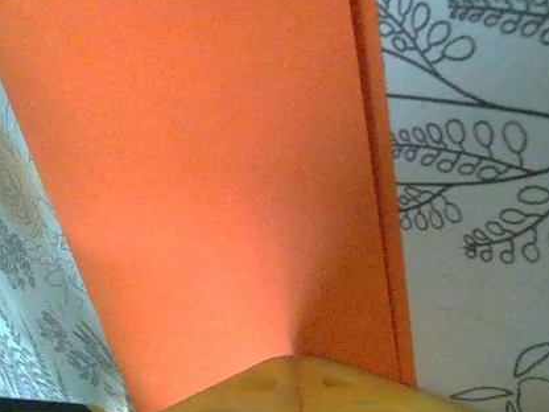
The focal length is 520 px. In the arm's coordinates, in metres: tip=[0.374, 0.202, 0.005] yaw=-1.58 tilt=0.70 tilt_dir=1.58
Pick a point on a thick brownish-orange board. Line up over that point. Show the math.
Thick brownish-orange board: pixel (178, 21)
Where the gripper would land: (305, 379)
Error right in the picture ~ -0.024 m
Error up in the picture ~ 0.061 m
Picture right, in the arm's axes = (cos(yaw), sin(yaw)) = (cos(-1.58), sin(-1.58)) = (-0.009, -1.000)
Picture up, in the arm's axes = (-sin(yaw), cos(yaw)) = (1.000, -0.009)
Move = error right * picture right + error up * picture up = -0.024 * (-0.009, -1.000) + 0.061 * (1.000, -0.009) = (0.061, 0.023) m
Goal = tip + move = (0.374, 0.202) + (0.061, 0.023) = (0.435, 0.225) m
Distance to move = sqrt(0.061**2 + 0.023**2) = 0.065 m
Already lined up (within 0.02 m)? 0.065 >= 0.02, so no
